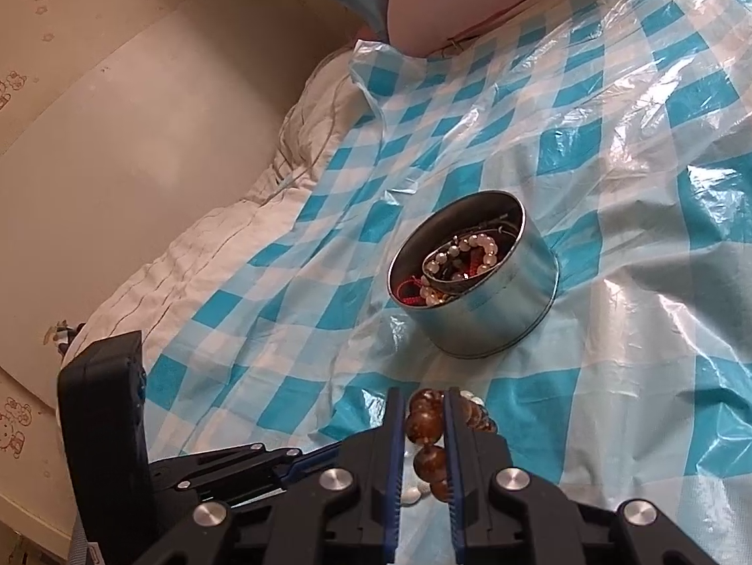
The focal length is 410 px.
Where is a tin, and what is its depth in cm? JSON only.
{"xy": [488, 315], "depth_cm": 22.3}
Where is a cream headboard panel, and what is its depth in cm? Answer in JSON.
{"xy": [89, 157], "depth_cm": 62.9}
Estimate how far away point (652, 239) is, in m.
0.188
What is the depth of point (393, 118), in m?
0.690
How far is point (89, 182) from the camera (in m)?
0.634
